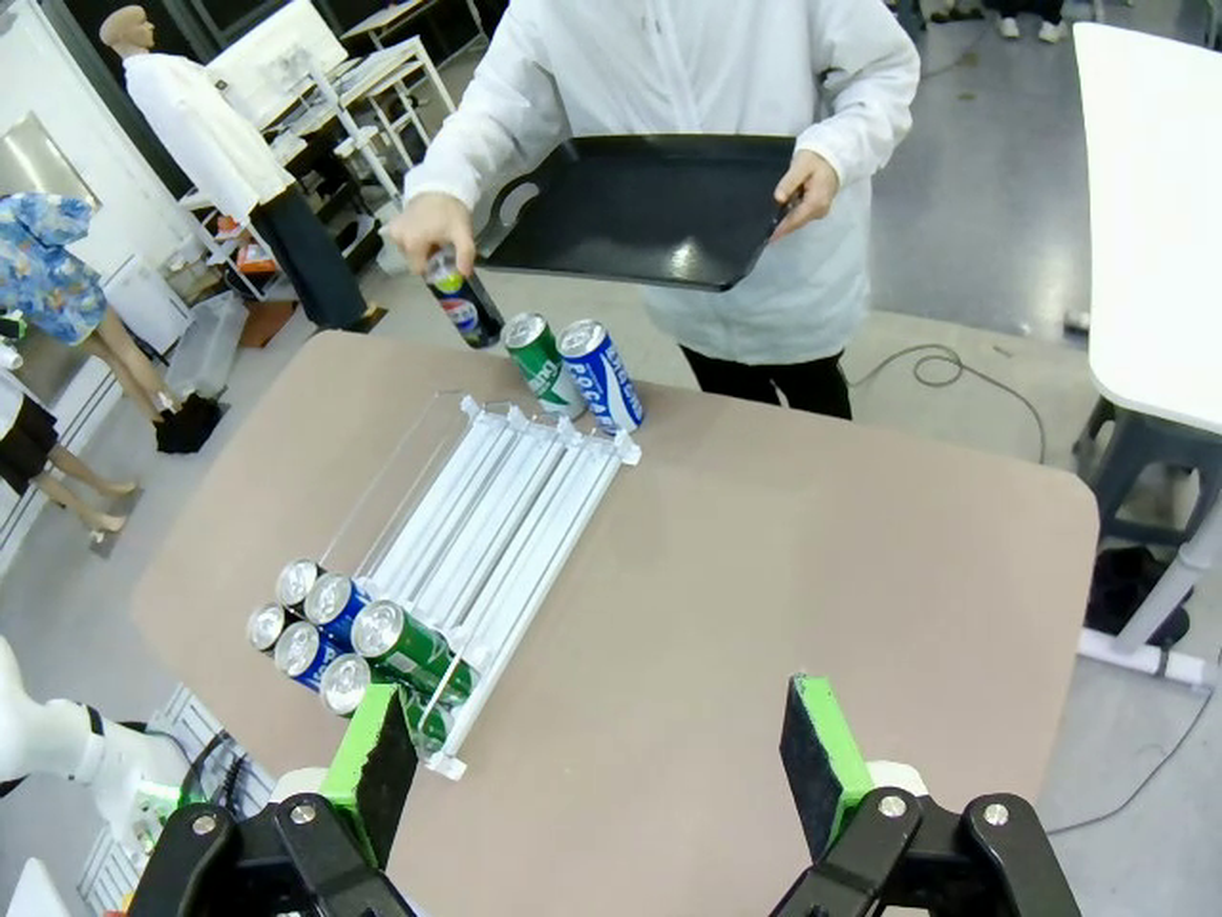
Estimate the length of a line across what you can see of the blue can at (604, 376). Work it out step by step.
Actual size ≈ 5.4 cm
Edge pixels: (579, 389), (624, 366)
Size in the image = √((624 - 579)² + (389 - 366)²) = 51 px
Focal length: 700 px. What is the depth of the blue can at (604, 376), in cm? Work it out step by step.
Distance = focal length × actual size / size in the image = 700 × 5.4 / 51 = 74.1 cm
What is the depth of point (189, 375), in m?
2.766
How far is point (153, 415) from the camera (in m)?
2.556
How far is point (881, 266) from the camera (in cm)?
195.0
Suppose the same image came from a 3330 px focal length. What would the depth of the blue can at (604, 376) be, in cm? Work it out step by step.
Distance = focal length × actual size / size in the image = 3330 × 5.4 / 51 = 352.6 cm
